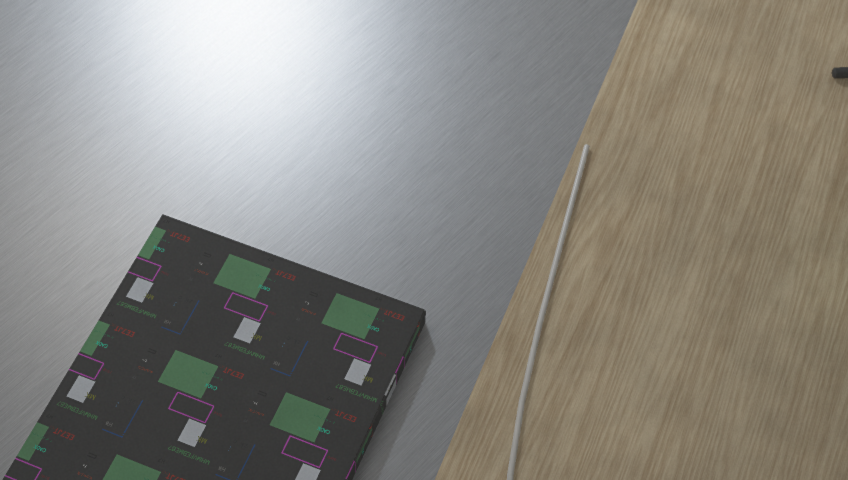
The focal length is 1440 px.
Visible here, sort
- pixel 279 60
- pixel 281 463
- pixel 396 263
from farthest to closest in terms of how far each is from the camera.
pixel 279 60 → pixel 396 263 → pixel 281 463

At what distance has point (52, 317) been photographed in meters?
0.818

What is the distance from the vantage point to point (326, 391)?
30.74 inches

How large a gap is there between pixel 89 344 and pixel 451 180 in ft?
0.769

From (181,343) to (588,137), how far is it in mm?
280

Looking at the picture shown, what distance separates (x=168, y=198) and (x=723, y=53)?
1.189ft

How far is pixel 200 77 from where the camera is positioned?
910mm

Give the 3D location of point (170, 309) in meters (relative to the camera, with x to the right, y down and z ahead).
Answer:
(-0.141, 0.039, 0.806)

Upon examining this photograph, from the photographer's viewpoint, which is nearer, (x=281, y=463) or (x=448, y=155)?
(x=281, y=463)

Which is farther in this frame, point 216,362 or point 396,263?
point 396,263

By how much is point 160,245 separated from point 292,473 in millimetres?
162

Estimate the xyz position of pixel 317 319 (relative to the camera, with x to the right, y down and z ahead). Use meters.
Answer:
(-0.059, 0.044, 0.804)

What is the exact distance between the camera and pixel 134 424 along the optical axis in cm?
76.9

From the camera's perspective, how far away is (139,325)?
800mm

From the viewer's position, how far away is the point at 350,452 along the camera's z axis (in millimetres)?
762

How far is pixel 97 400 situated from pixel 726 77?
43.5 centimetres

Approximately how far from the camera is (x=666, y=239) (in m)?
0.850

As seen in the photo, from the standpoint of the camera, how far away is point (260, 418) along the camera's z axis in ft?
2.532

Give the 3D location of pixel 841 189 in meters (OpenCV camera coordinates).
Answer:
(0.252, -0.030, 0.871)

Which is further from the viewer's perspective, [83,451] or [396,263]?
[396,263]

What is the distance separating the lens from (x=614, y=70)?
916mm

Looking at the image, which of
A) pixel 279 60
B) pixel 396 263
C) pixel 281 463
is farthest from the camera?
pixel 279 60

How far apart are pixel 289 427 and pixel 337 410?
0.027 m
